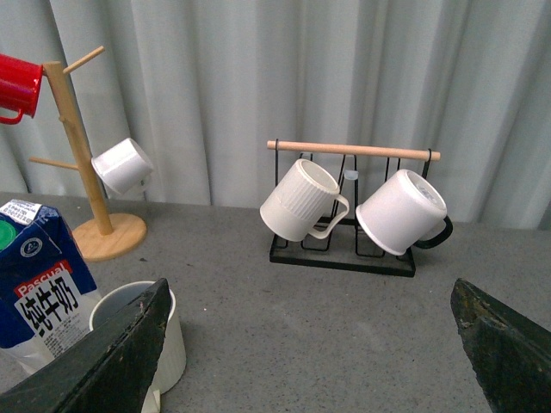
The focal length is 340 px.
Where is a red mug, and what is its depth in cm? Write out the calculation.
Location: (20, 75)
Edge pixels: (21, 60), (21, 119)
Apparent span = 119 - 60 = 59 px
True span ≈ 7.1 cm
Depth = focal length · true span / apparent span = 340 · 7.1 / 59 = 40.9 cm
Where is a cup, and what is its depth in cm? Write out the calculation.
Location: (306, 191)
Edge pixels: (282, 237), (330, 175)
Apparent span = √((330 - 282)² + (237 - 175)²) = 78 px
True span ≈ 11.3 cm
Depth = focal length · true span / apparent span = 340 · 11.3 / 78 = 49.3 cm
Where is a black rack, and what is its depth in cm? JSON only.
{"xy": [349, 249], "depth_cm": 56.4}
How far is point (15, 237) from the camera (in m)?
0.255
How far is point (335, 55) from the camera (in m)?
0.537
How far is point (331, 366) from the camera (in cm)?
38.6
